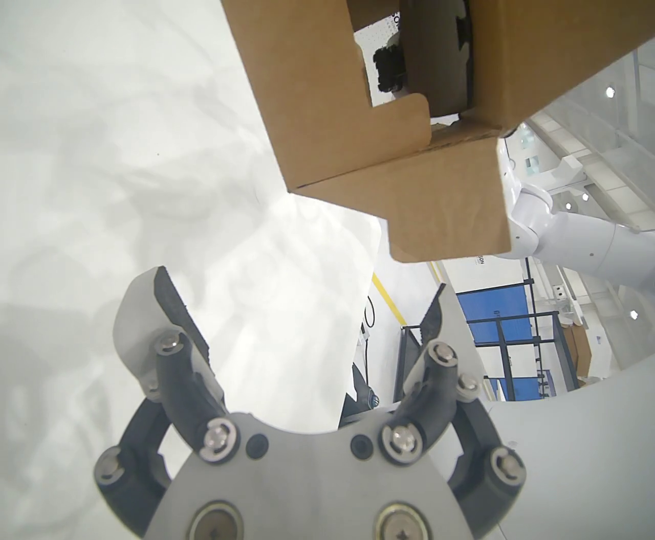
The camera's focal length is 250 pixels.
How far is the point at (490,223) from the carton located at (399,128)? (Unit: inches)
1.8

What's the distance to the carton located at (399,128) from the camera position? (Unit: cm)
8.2

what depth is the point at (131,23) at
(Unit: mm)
206

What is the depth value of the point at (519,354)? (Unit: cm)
338.9

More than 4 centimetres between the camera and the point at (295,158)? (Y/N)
Y

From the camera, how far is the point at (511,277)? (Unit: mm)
3127

